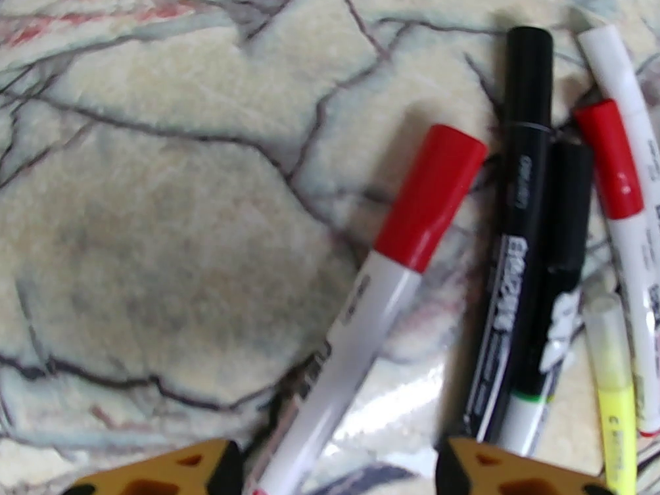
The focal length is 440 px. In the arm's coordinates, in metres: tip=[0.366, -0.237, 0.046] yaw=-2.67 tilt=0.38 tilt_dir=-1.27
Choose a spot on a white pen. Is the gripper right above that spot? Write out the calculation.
White pen: at (352, 340)
Spot straight below the gripper: (312, 400)
Gap right in the image ≈ 0.011 m
Gap up in the image ≈ 0.018 m
Image right, in the arm's axes = (cos(yaw), sin(yaw)) = (cos(-2.67), sin(-2.67)) = (-0.891, -0.454)
Image up, in the arm's axes = (-sin(yaw), cos(yaw)) = (0.454, -0.891)
Move = gap right * image right + gap up * image up = 0.011 * (-0.891, -0.454) + 0.018 * (0.454, -0.891) = (-0.002, -0.021) m
New position = tip + move = (0.366, -0.237) + (-0.002, -0.021) = (0.364, -0.258) m
Distance to move = sqrt((-0.002)^2 + (-0.021)^2) = 0.021 m
Lined up (within 0.02 m)? 0.021 >= 0.02, so no
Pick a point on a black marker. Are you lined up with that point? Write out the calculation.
Black marker: at (517, 215)
Spot straight below the gripper: (312, 400)
Gap right in the image ≈ 0.056 m
Gap up in the image ≈ 0.051 m
Image right, in the arm's axes = (cos(yaw), sin(yaw)) = (cos(-2.67), sin(-2.67)) = (-0.891, -0.454)
Image up, in the arm's axes = (-sin(yaw), cos(yaw)) = (0.454, -0.891)
Move = gap right * image right + gap up * image up = 0.056 * (-0.891, -0.454) + 0.051 * (0.454, -0.891) = (-0.027, -0.071) m
New position = tip + move = (0.366, -0.237) + (-0.027, -0.071) = (0.339, -0.308) m
Distance to move = sqrt((-0.027)^2 + (-0.071)^2) = 0.076 m
Lined up (within 0.02 m)? 0.076 >= 0.02, so no
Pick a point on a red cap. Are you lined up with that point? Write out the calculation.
Red cap: at (435, 196)
Spot straight below the gripper: (312, 400)
Gap right in the image ≈ 0.031 m
Gap up in the image ≈ 0.056 m
Image right, in the arm's axes = (cos(yaw), sin(yaw)) = (cos(-2.67), sin(-2.67)) = (-0.891, -0.454)
Image up, in the arm's axes = (-sin(yaw), cos(yaw)) = (0.454, -0.891)
Move = gap right * image right + gap up * image up = 0.031 * (-0.891, -0.454) + 0.056 * (0.454, -0.891) = (-0.002, -0.064) m
New position = tip + move = (0.366, -0.237) + (-0.002, -0.064) = (0.364, -0.301) m
Distance to move = sqrt((-0.002)^2 + (-0.064)^2) = 0.064 m
Lined up (within 0.02 m)? 0.064 >= 0.02, so no
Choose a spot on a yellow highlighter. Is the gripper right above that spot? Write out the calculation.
Yellow highlighter: at (614, 392)
Spot straight below the gripper: (312, 400)
Gap right in the image ≈ 0.111 m
Gap up in the image ≈ -0.013 m
Image right, in the arm's axes = (cos(yaw), sin(yaw)) = (cos(-2.67), sin(-2.67)) = (-0.891, -0.454)
Image up, in the arm's axes = (-sin(yaw), cos(yaw)) = (0.454, -0.891)
Move = gap right * image right + gap up * image up = 0.111 * (-0.891, -0.454) + (-0.013) * (0.454, -0.891) = (-0.105, -0.039) m
New position = tip + move = (0.366, -0.237) + (-0.105, -0.039) = (0.261, -0.276) m
Distance to move = sqrt((-0.105)^2 + (-0.039)^2) = 0.112 m
Lined up (within 0.02 m)? 0.112 >= 0.02, so no
